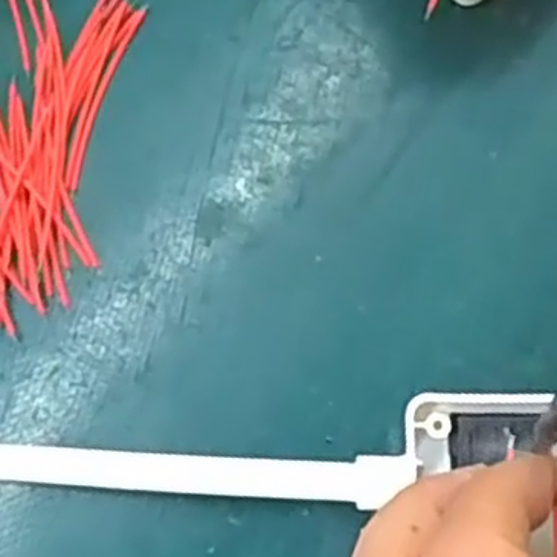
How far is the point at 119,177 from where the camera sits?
24.2cm

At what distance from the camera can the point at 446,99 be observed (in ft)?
0.820

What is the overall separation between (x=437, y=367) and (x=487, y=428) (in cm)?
2.4

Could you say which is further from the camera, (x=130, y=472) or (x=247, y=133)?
(x=247, y=133)

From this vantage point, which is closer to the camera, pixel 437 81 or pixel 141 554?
pixel 141 554

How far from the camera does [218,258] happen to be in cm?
23.7

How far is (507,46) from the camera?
25.4 centimetres

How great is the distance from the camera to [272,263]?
0.237m

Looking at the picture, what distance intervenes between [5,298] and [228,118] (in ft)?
0.234

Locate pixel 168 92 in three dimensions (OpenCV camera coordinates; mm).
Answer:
(-28, -48, 250)

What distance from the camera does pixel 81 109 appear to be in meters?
0.246

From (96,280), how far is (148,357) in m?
0.023

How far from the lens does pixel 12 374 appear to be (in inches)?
8.94

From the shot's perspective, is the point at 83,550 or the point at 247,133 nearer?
the point at 83,550

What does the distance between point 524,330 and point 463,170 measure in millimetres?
43

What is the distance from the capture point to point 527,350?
23.2cm

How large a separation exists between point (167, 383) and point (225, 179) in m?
0.053

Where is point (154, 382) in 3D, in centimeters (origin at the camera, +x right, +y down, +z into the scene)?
(-2.9, 2.4, 22.7)

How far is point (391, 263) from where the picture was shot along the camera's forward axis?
0.239 metres

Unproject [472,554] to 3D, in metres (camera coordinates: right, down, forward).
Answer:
(0.031, 0.044, 0.160)
